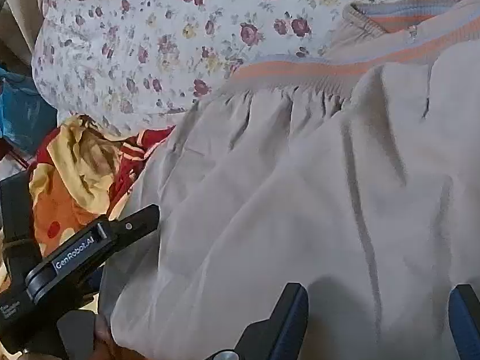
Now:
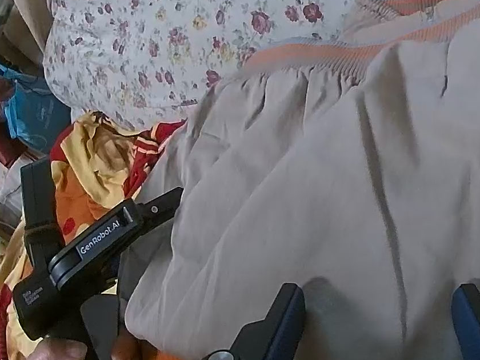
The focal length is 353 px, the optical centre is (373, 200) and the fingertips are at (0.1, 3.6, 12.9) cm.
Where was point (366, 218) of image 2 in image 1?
[346, 239]
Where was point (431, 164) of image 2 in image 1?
[413, 183]
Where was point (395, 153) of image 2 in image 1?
[379, 173]
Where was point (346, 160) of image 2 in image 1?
[330, 180]
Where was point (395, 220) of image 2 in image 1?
[373, 241]
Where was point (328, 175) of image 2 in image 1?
[313, 195]
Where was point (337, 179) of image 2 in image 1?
[321, 198]
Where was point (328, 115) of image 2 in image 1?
[313, 135]
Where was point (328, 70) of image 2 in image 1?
[312, 90]
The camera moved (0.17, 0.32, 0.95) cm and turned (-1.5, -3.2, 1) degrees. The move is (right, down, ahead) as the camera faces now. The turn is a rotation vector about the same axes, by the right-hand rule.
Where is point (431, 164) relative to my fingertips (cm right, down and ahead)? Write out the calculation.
Match in image 1: (413, 183)
Lens distortion: small
Corrected for the turn = (413, 183) rotated by (1.5, 3.2, -1) degrees = (433, 173)
Shift in y = 173 - 164 = 9 px, too small to triangulate
Depth by eye: about 14.9 cm
Right of the camera = (x - centre x) * depth / focal length = (431 - 373) * 14.9 / 353 = 2.4 cm
Down from the camera = (y - centre y) * depth / focal length = (164 - 200) * 14.9 / 353 = -1.5 cm
Offset = (right, down, depth) - fingertips = (2.4, -1.5, 14.9) - (0.1, 3.6, 12.9) = (2.3, -5.1, 2.0) cm
Would closing now pinch that exact spot? no
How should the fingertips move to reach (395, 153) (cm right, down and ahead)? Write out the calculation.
Match in image 1: (379, 173)
Lens distortion: small
Corrected for the turn = (379, 173) rotated by (1.5, 3.2, -1) degrees = (398, 163)
Shift in y = 163 - 153 = 10 px
Pixels from centre = 163 - 200 = -37 px
Depth = (focal length * move down - pixels from centre * move ahead) / shift = (353 * 0.32 - (-37) * 0.95) / 10 = (112.96 - (-35.15)) / 10 = 148.11 / 10 = 14.8 cm
Right of the camera = (x - centre x) * depth / focal length = (395 - 373) * 14.8 / 353 = 0.9 cm
Down from the camera = (y - centre y) * depth / focal length = (153 - 200) * 14.8 / 353 = -2.0 cm
Offset = (right, down, depth) - fingertips = (0.9, -2.0, 14.8) - (0.1, 3.6, 12.9) = (0.8, -5.6, 1.9) cm
Would closing now pinch that exact spot? no
